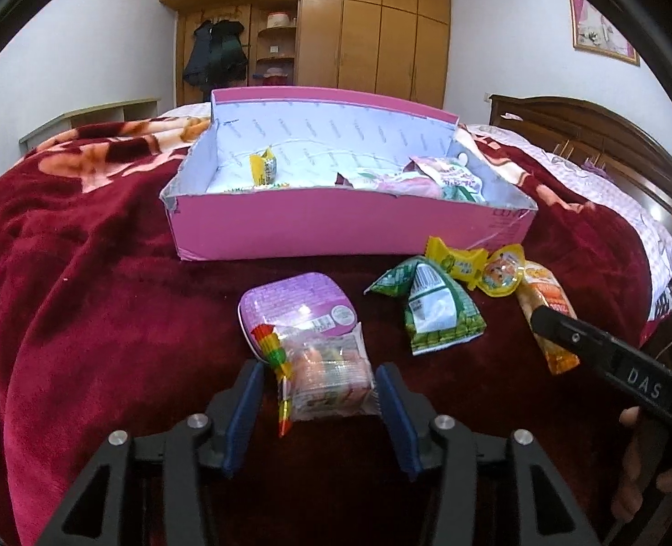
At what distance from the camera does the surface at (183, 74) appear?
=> Approximately 225.5 cm.
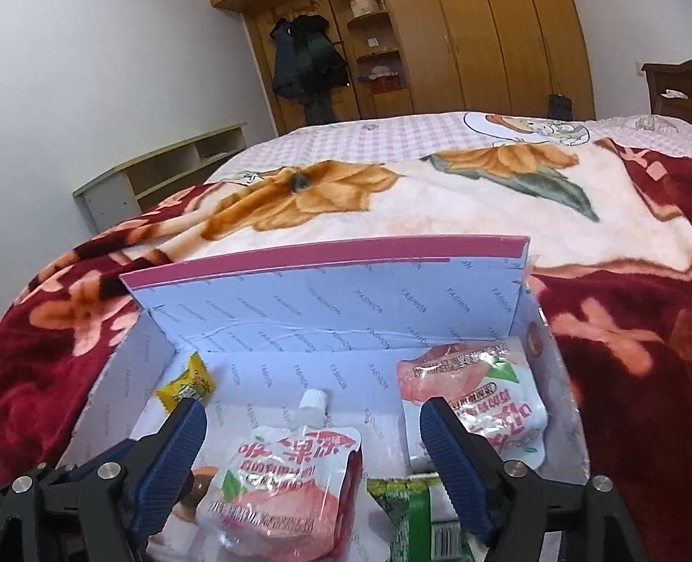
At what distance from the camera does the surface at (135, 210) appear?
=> Approximately 120.9 cm.
